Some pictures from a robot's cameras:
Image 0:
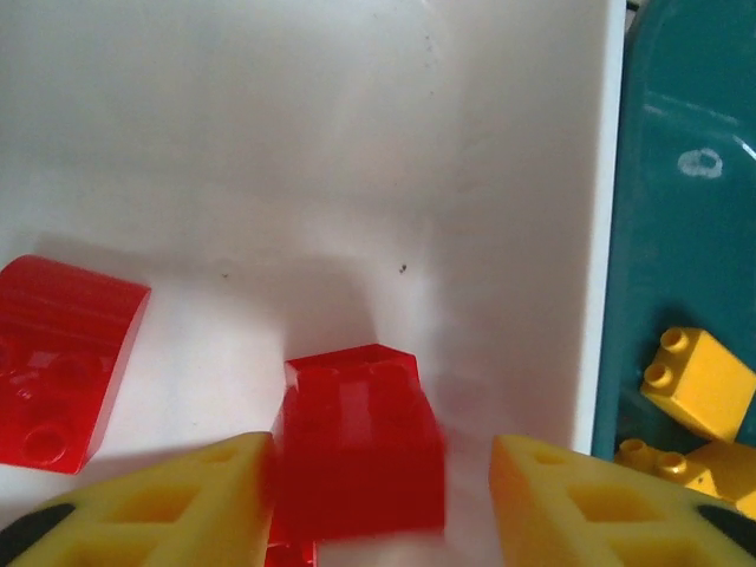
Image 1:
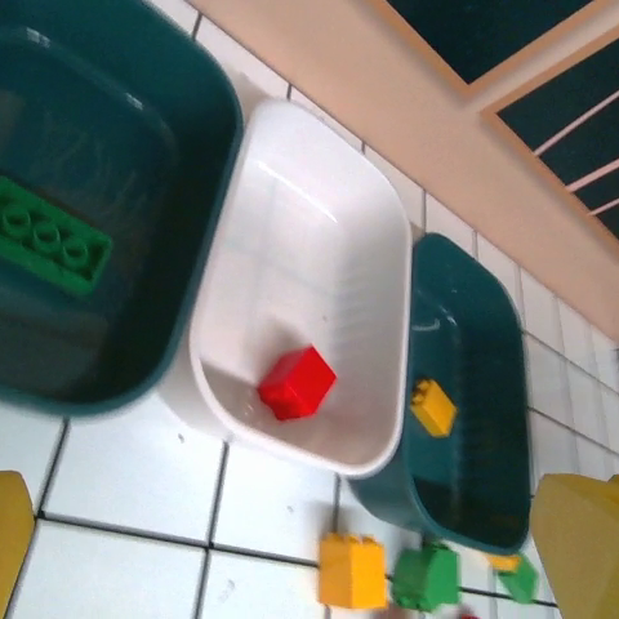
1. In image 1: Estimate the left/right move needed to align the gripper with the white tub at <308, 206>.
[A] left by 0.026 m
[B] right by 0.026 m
[B]
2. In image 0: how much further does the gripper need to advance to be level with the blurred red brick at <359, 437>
0.015 m
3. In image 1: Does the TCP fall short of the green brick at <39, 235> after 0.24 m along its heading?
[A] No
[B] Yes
[A]
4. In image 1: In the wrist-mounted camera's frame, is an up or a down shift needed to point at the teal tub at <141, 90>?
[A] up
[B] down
[A]
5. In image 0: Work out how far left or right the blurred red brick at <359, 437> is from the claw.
left by 0.005 m
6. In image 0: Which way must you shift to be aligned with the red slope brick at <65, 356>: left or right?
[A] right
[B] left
[B]
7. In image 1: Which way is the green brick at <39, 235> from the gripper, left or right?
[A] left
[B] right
[A]
